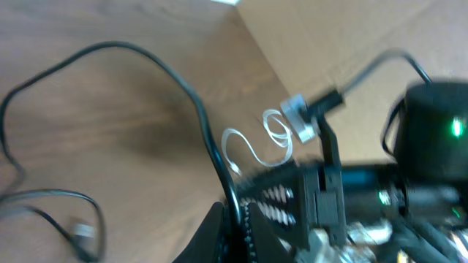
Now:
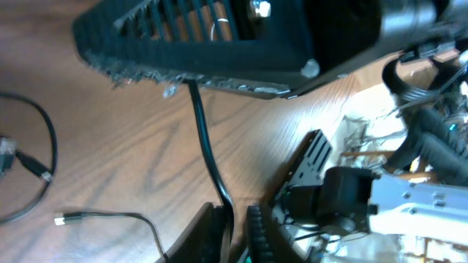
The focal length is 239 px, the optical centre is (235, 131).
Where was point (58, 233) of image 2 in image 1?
out of view
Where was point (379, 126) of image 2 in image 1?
hidden
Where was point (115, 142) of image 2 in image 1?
[143, 237]
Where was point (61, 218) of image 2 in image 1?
out of view
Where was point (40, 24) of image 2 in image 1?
[103, 138]
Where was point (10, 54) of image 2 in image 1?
[80, 161]
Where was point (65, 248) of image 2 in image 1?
out of view
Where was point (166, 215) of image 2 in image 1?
out of view
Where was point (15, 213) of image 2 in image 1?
out of view
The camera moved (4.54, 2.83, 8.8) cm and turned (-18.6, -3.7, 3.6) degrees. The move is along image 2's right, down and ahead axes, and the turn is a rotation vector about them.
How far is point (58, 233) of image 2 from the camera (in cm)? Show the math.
Same point in image 1: out of view, so can't triangulate
Depth: about 24.2 cm
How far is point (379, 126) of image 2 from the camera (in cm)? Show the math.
Same point in image 1: hidden, so can't triangulate
Depth: about 260.8 cm
